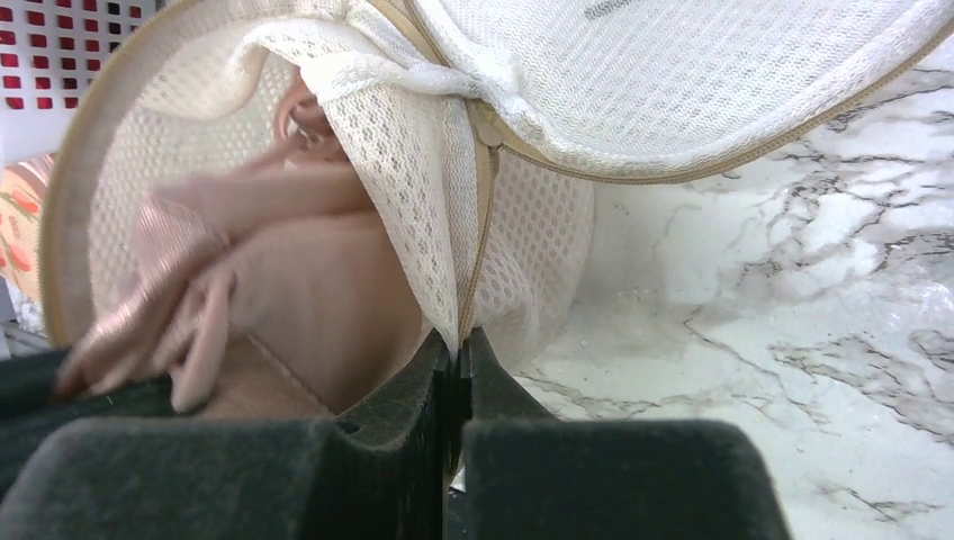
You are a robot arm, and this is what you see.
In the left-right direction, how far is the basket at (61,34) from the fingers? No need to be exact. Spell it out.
Left by twenty-one centimetres
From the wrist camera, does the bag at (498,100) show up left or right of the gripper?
Right
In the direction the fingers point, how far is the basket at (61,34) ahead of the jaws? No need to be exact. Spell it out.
Eighteen centimetres
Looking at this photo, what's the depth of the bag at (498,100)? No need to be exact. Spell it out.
Fifteen centimetres
